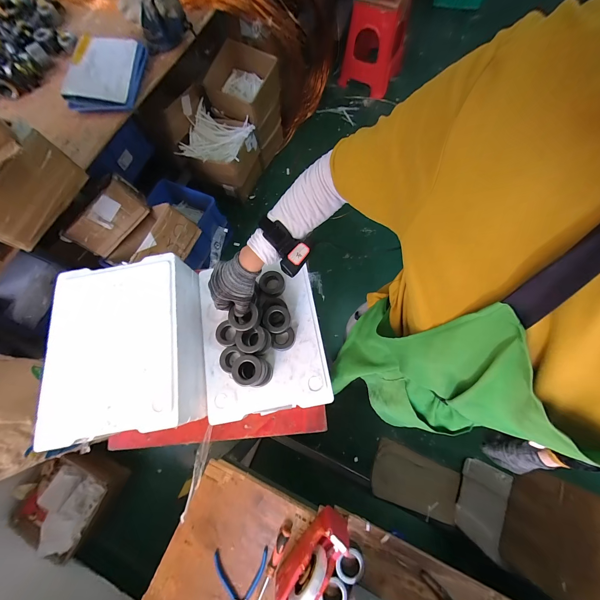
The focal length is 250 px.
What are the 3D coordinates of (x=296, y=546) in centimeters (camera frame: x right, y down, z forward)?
(-0.8, 61.4, 62.7)

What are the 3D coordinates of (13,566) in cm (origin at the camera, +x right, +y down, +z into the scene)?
(-107.3, 99.8, 94.2)

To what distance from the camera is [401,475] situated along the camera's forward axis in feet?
3.922

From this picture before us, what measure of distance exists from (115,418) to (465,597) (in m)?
0.890

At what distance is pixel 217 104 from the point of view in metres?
1.353

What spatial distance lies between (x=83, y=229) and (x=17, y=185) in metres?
0.369

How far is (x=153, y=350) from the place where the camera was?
53.3cm

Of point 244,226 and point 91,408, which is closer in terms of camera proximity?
point 91,408

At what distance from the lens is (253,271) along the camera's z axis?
425 millimetres

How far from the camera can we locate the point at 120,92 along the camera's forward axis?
926mm

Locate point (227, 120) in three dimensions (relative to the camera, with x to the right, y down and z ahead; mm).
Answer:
(-405, -1003, 1407)

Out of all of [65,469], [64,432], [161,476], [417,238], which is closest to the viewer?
[417,238]

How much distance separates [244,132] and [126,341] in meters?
1.261

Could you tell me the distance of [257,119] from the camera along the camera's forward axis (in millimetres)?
1373

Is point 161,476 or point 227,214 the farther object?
point 227,214

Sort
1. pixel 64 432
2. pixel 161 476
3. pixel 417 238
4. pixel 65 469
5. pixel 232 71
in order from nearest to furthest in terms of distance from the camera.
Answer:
pixel 417 238 → pixel 64 432 → pixel 65 469 → pixel 161 476 → pixel 232 71

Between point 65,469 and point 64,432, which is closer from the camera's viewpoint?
point 64,432

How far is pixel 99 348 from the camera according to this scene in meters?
0.552

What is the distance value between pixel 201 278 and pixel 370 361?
18.46 inches

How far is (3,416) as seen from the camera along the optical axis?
0.778 metres

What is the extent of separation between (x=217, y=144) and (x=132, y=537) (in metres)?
2.005

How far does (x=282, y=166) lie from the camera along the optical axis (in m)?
1.741

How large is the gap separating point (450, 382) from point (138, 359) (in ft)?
1.873
